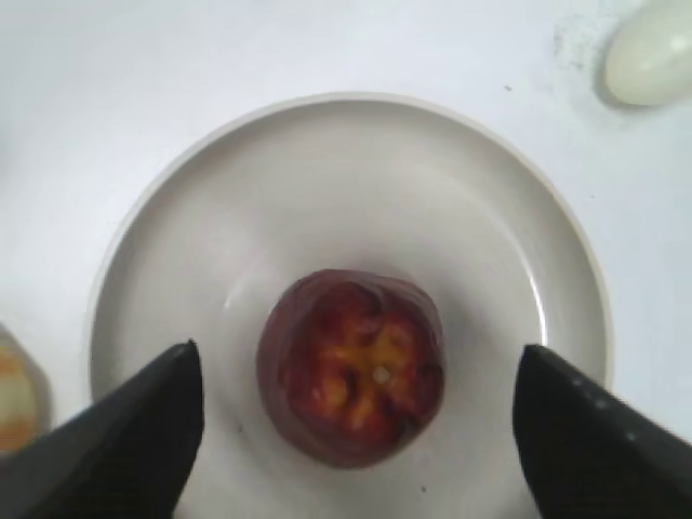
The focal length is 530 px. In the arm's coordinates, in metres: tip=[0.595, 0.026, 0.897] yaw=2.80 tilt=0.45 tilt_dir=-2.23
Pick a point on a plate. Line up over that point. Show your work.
Plate: at (346, 162)
Spot straight below the gripper: (307, 321)
Offset right in the picture ≈ 0.017 m
Offset up in the picture ≈ 0.078 m
Picture right, in the arm's axes = (cos(yaw), sin(yaw)) = (cos(2.80), sin(2.80)) = (-0.942, 0.335)
Picture up, in the arm's axes = (-sin(yaw), cos(yaw)) = (-0.335, -0.942)
Move = offset right × picture right + offset up × picture up = 0.017 × (-0.942, 0.335) + 0.078 × (-0.335, -0.942) = (-0.042, -0.068) m
Goal = tip + move = (0.595, 0.026) + (-0.042, -0.068) = (0.553, -0.042) m
Distance to move = √((-0.042)² + (-0.068)²) = 0.080 m
Already lined up (within 0.02 m)? 0.080 ≥ 0.02, so no
